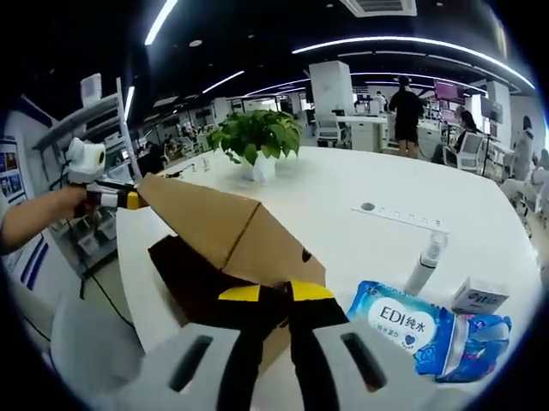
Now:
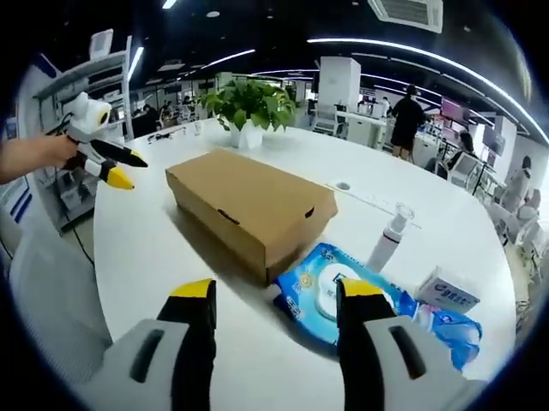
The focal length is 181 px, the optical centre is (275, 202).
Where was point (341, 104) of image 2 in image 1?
[339, 109]
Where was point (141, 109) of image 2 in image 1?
[143, 146]
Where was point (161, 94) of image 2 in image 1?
[161, 129]
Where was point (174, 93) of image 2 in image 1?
[173, 126]
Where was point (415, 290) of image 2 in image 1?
[451, 300]
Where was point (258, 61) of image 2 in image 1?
[249, 81]
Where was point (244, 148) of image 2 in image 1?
[259, 181]
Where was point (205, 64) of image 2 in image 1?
[198, 93]
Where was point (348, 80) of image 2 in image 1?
[340, 82]
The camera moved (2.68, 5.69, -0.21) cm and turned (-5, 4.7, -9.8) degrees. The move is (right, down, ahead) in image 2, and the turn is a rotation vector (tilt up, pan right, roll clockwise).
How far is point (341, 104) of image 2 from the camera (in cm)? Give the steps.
Same point in image 1: (339, 109)
Lens distortion: too large to triangulate
Depth ~ 450.1 cm
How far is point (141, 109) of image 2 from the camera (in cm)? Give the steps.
Same point in image 1: (143, 146)
Lens distortion: too large to triangulate
Depth ~ 420.9 cm
